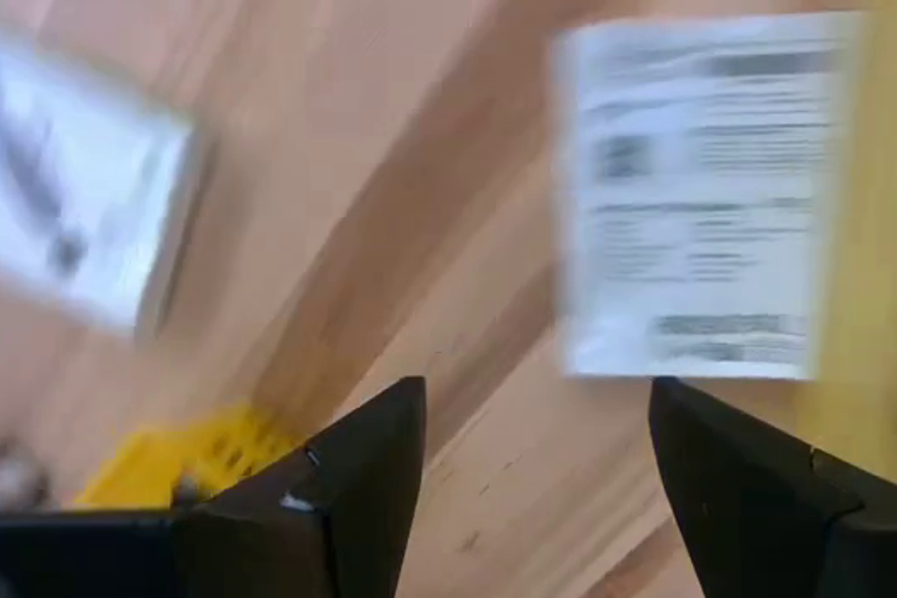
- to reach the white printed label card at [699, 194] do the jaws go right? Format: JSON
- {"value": true}
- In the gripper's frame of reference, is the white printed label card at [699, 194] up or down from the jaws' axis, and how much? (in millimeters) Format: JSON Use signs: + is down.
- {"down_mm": -30}
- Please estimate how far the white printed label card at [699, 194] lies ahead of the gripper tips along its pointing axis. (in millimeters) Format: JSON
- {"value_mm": 84}
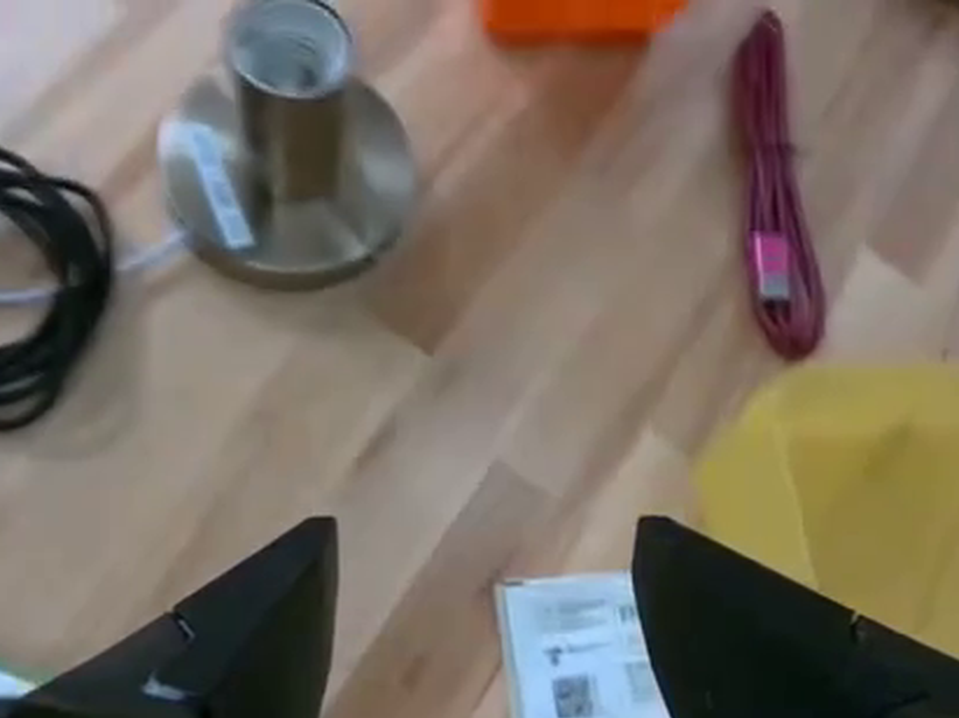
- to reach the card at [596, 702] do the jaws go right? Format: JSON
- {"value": true}
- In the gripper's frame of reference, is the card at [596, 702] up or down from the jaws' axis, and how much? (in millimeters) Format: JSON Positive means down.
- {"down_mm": 125}
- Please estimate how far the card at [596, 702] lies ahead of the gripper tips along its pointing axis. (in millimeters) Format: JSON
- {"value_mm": 118}
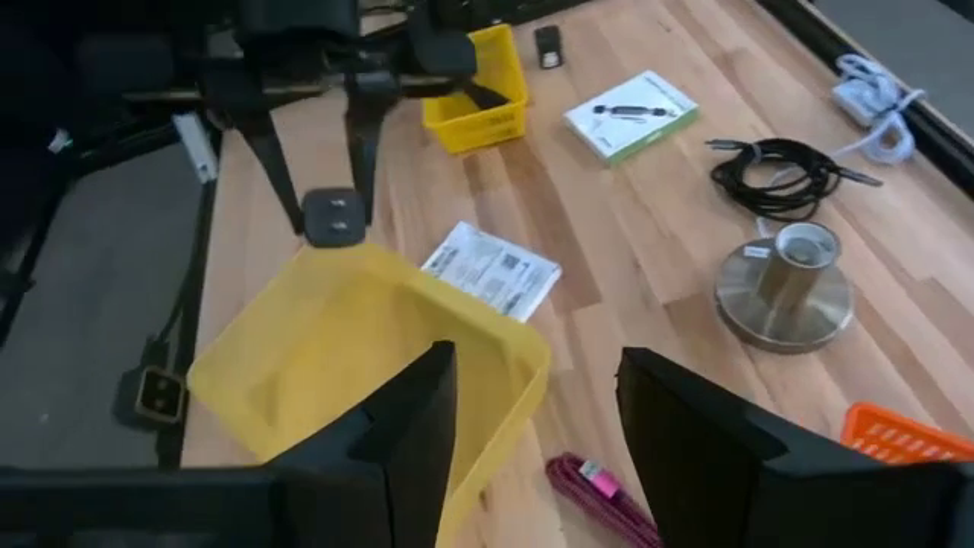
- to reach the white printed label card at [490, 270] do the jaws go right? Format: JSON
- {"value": false}
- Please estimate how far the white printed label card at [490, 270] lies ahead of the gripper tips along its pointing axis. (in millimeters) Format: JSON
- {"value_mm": 340}
